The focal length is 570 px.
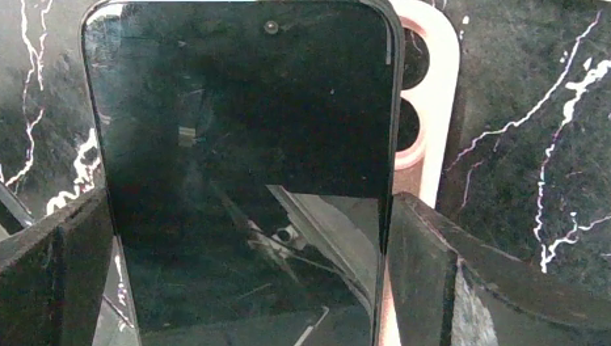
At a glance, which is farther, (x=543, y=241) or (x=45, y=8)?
(x=45, y=8)

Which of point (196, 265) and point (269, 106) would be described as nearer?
point (269, 106)

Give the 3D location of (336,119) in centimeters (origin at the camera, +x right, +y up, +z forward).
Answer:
(0.7, 1.2, 12.6)

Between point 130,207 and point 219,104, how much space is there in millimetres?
37

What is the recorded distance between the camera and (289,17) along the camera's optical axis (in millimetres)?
115

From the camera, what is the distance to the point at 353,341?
0.157 metres

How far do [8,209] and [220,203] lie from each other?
208 mm

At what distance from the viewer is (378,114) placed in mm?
125

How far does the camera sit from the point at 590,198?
0.135 m

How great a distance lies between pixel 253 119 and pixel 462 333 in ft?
0.201

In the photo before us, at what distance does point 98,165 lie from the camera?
0.235 m

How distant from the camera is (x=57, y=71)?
23.0 cm

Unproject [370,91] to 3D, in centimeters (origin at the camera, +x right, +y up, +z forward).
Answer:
(1.4, 1.8, 12.2)

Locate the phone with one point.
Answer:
(241,197)

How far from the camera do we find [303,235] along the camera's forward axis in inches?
5.54

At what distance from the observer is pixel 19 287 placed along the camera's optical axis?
3.61 inches

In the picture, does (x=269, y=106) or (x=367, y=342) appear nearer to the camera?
(x=269, y=106)

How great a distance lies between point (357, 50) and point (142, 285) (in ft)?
0.277
